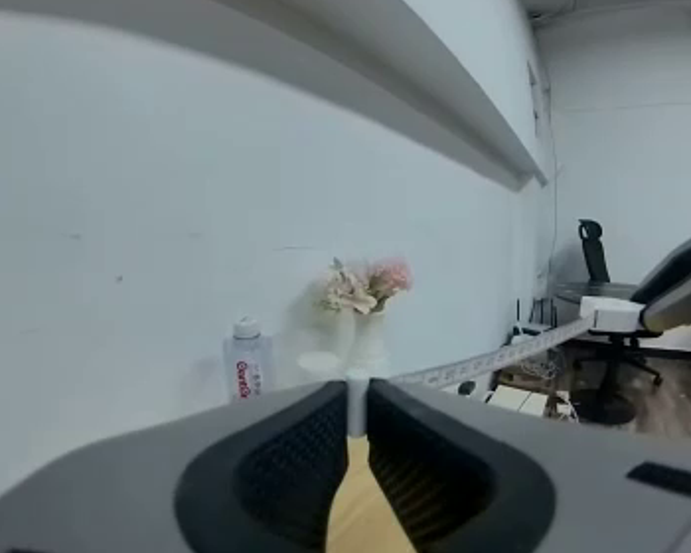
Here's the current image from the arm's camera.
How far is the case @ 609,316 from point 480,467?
Going straight from the case @ 609,316 to point 480,467 covers 261 mm.
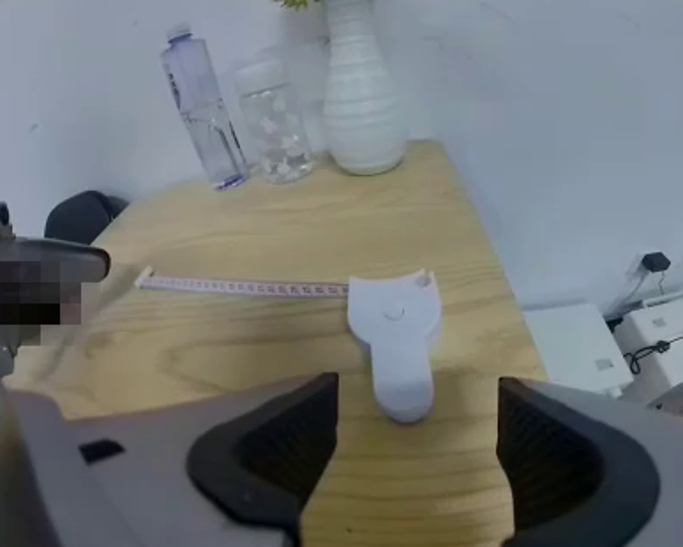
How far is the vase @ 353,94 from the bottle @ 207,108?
Going straight from the vase @ 353,94 to the bottle @ 207,108 covers 203 mm.
